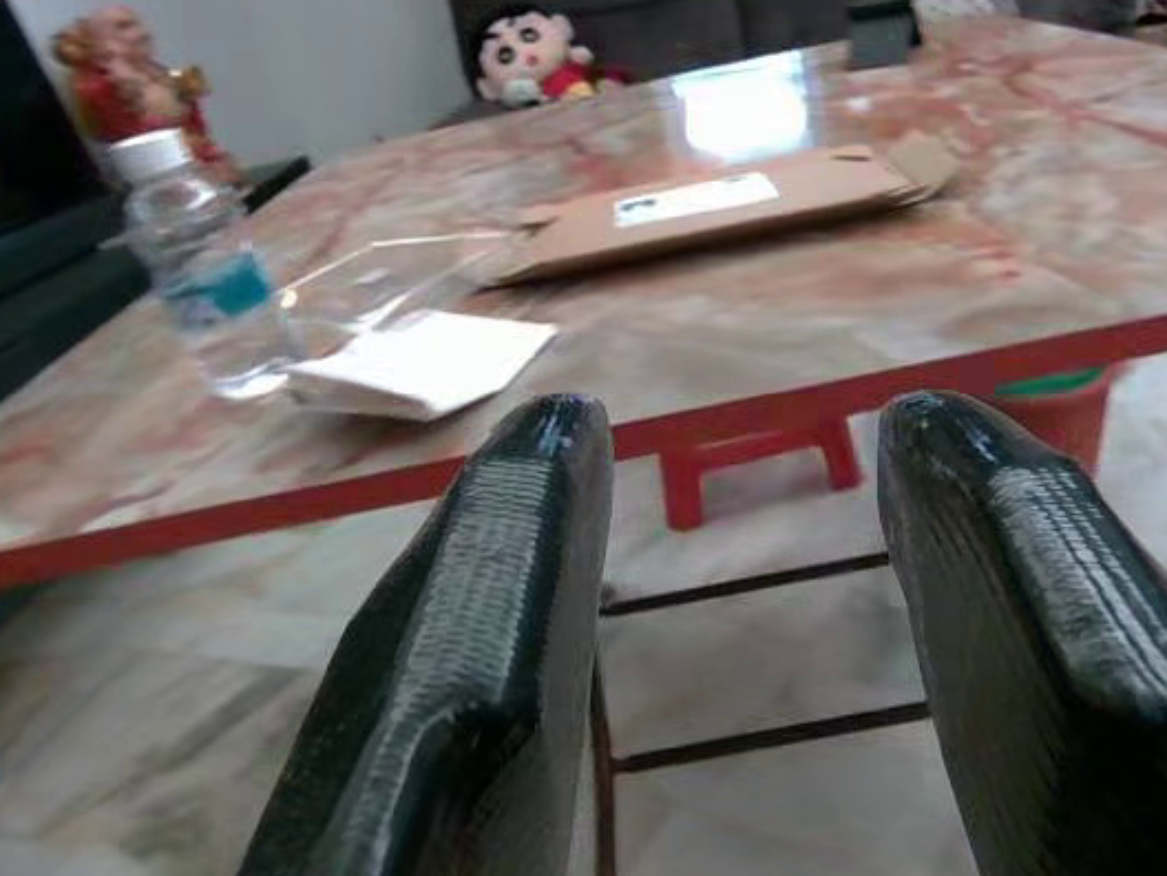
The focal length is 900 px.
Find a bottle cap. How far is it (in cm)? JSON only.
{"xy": [153, 153], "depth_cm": 42.9}
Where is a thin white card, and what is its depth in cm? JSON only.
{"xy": [737, 191], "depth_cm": 59.0}
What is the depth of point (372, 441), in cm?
40.9
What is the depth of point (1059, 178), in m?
0.534
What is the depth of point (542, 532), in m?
0.065
